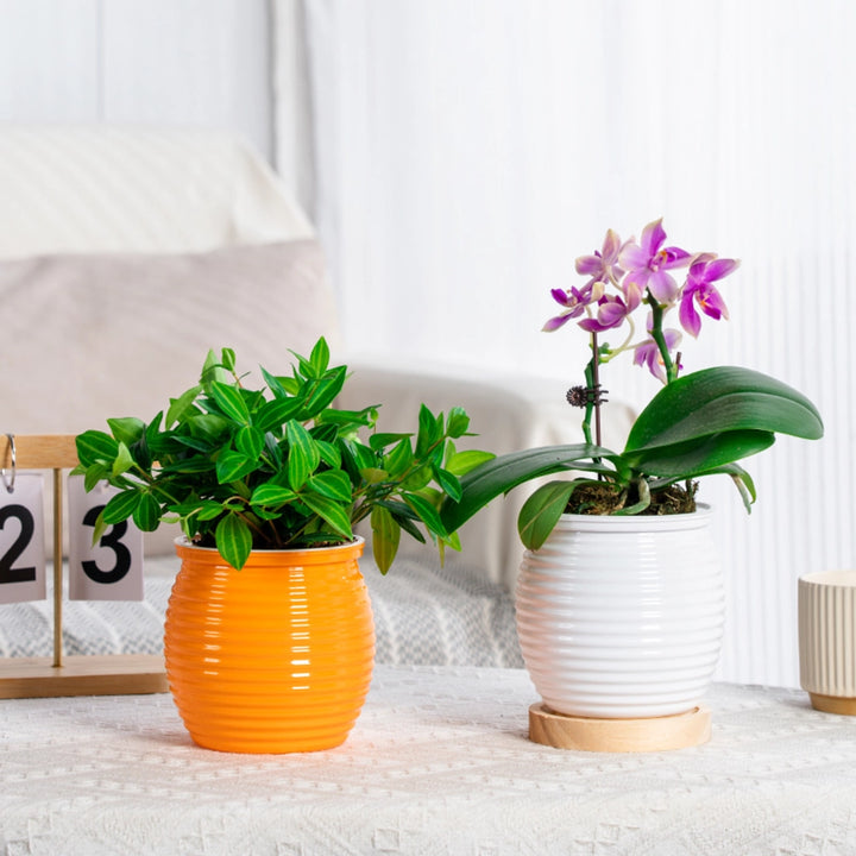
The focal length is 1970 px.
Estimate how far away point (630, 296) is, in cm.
126.3
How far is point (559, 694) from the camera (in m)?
1.244
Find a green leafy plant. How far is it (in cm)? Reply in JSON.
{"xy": [278, 464], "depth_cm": 122.6}
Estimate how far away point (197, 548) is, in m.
1.239
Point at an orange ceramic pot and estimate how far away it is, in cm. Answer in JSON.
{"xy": [269, 647], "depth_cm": 121.9}
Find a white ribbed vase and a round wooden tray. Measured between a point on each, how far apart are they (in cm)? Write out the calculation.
White ribbed vase: at (622, 615), depth ~ 121.9 cm
Round wooden tray: at (620, 731), depth ~ 123.4 cm
Offset across the image ~ 7.4 cm
Depth offset = 123.4 - 121.9 = 1.5 cm
Straight-line distance = sqrt(offset across the image**2 + depth offset**2) = sqrt(7.4**2 + 1.5**2) = 7.6 cm
